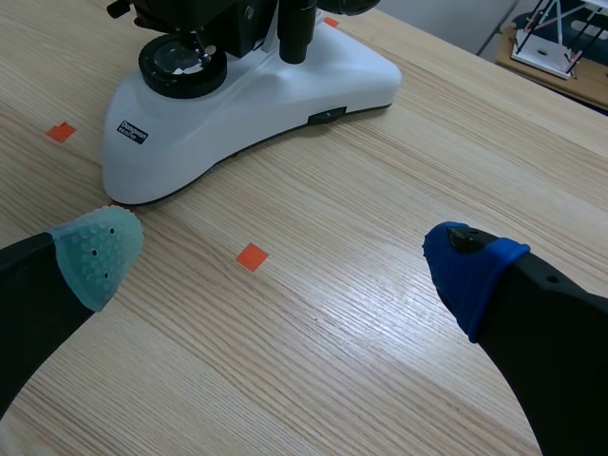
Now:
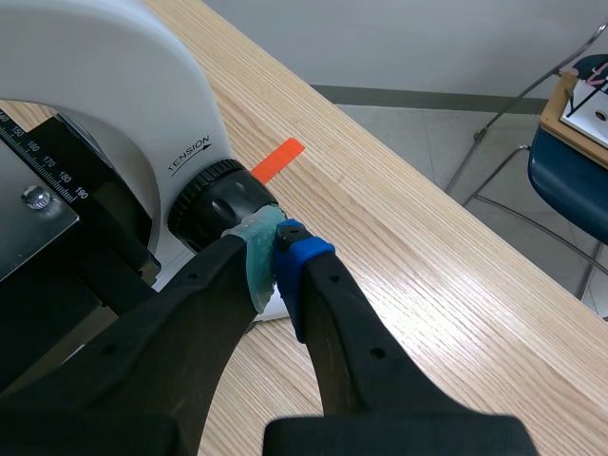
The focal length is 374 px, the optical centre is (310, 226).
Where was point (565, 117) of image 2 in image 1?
[515, 54]
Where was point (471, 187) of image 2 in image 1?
hidden
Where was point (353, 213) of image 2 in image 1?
[390, 58]
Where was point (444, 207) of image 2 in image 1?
[455, 53]
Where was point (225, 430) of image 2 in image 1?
[337, 189]
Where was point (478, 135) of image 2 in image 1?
hidden
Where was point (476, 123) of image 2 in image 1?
hidden
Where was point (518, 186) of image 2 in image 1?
hidden
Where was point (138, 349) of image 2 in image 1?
on the gripper
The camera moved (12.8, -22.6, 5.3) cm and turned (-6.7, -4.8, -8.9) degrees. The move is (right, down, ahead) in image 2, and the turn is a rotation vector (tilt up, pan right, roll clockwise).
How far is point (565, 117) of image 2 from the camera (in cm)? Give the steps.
In image 1: (515, 54)
Lens distortion: small
Corrected for the turn = (515, 54) rotated by (6.7, 4.8, 8.9) degrees = (603, 28)
Disparity in y = 28 − 117 = -89 px
Pixels from centre = 28 − 226 = -198 px
Depth = (focal length × move down − pixels from centre × move ahead) / disparity = (374 × (-22.6) − (-198) × 5.3) / (-89) = (-8452.4 − (-1049.4)) / (-89) = -7403 / (-89) = 83.2 cm
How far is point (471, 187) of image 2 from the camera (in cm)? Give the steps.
In image 1: hidden, so can't triangulate
Estimated depth ≈ 126.7 cm
